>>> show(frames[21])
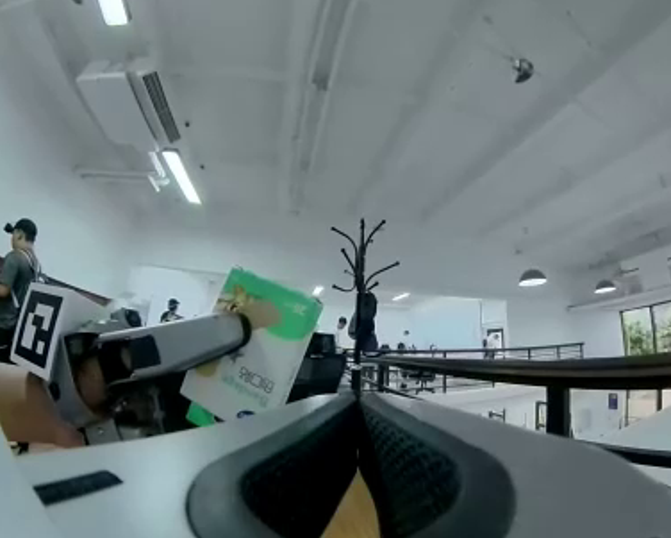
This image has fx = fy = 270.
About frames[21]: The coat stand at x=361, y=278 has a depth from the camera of 1.56 meters.
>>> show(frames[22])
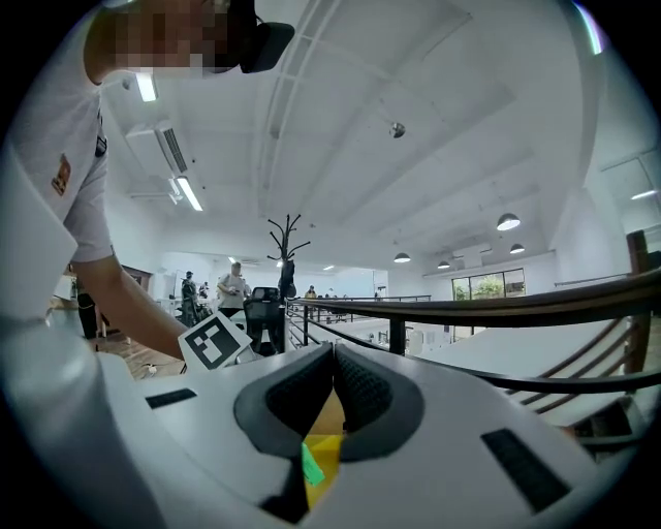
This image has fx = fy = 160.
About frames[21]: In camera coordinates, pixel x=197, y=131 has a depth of 3.52 meters.
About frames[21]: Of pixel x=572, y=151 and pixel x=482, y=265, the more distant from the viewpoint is pixel x=482, y=265.
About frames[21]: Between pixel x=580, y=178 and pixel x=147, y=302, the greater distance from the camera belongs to pixel x=147, y=302.
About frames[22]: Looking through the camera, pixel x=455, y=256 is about 6.39 meters away.
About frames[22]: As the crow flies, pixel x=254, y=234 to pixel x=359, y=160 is 4.13 meters.
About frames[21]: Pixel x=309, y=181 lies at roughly 4.78 meters from the camera.
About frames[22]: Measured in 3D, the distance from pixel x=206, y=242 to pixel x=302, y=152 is 4.37 meters.
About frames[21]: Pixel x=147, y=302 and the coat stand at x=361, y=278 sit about 5.78 meters from each other.
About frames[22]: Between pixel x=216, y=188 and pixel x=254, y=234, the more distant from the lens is pixel x=254, y=234.
